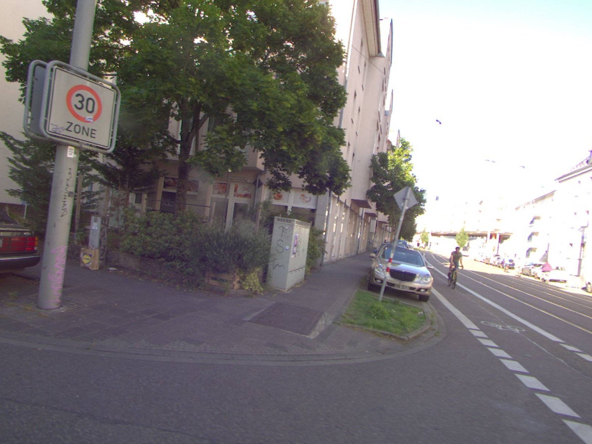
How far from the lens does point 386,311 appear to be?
731 cm

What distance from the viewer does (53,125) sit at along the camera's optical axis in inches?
187

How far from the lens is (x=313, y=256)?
12787 mm

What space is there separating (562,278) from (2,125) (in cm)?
4150

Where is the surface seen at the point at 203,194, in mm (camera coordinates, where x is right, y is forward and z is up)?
(-4436, 17496, 1289)

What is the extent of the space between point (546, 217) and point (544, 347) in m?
67.2

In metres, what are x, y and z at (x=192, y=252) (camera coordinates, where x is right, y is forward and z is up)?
(-2.07, 7.23, -0.58)

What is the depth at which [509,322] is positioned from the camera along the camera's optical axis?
30.7ft

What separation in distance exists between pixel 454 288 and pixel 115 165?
57.4 feet

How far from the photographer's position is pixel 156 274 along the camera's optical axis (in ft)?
26.1

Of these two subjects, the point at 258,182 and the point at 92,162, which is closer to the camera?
the point at 92,162

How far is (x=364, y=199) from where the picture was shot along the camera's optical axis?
76.5ft

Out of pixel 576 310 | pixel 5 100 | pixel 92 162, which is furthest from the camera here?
pixel 5 100

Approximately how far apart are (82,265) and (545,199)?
7452 centimetres

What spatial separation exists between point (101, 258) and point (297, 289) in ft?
15.3

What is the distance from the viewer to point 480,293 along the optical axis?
1524cm

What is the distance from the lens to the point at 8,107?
18.7 metres

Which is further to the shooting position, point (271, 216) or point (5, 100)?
point (5, 100)

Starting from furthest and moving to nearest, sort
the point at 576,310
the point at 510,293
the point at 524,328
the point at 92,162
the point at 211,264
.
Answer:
the point at 510,293
the point at 576,310
the point at 92,162
the point at 524,328
the point at 211,264

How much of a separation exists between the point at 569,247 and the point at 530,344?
38923 millimetres

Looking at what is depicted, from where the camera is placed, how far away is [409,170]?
22.2 metres

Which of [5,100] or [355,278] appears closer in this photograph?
[355,278]

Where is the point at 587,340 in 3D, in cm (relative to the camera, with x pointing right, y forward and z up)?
(645, 813, -254)
